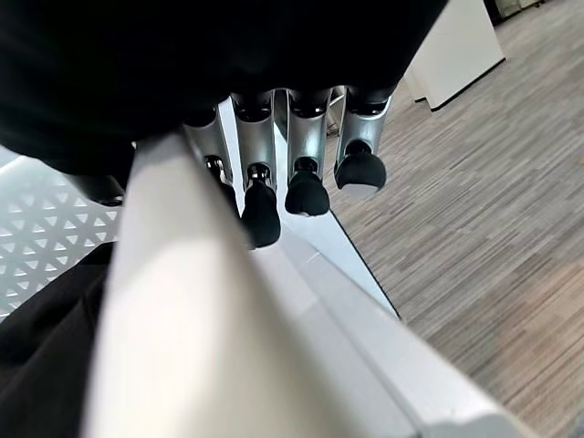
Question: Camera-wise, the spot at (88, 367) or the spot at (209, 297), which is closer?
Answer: the spot at (209, 297)

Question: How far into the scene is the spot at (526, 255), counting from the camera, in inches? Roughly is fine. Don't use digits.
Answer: thirty-five inches

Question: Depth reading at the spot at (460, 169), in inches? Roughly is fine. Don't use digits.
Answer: fifty-five inches

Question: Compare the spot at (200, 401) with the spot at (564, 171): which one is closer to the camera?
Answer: the spot at (200, 401)

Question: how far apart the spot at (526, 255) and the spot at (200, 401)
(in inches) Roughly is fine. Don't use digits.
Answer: forty-five inches

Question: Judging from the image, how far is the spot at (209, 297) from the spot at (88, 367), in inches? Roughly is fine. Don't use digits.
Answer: four inches

